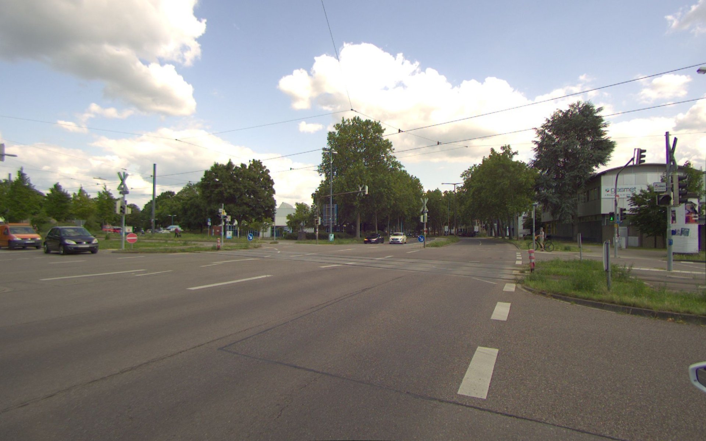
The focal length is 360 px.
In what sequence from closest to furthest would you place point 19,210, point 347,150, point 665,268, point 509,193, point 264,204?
point 665,268 < point 19,210 < point 509,193 < point 347,150 < point 264,204

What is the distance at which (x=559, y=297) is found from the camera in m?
7.44

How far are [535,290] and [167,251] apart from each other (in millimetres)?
19731

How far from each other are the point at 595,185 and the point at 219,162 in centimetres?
5515

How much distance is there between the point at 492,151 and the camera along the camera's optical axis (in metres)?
48.2

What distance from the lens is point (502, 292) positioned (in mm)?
8119

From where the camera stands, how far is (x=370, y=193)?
178 feet

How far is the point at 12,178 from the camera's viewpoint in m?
33.6

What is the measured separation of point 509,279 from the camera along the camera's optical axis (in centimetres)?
1009

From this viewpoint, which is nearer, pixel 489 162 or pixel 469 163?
pixel 489 162

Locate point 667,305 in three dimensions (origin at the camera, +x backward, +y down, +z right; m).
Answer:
(-6.13, 1.35, 5.29)

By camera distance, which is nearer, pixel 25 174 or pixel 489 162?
pixel 25 174

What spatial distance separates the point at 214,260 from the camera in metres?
15.0

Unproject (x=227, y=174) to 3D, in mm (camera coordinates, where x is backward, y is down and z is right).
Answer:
(-56696, -7318, -20087)

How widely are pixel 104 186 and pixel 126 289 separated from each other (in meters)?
45.1

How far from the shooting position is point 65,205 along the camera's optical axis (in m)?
49.4

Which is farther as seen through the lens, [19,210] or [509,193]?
[509,193]

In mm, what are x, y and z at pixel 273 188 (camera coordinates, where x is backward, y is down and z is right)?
(-62891, -5806, -14363)

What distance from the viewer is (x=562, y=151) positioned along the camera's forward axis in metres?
47.6

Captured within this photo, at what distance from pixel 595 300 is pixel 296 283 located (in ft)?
21.3

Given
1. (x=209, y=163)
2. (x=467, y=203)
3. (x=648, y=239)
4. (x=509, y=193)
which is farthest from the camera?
(x=467, y=203)

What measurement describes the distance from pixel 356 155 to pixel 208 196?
84.3 feet

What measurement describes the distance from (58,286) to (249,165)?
54595 mm
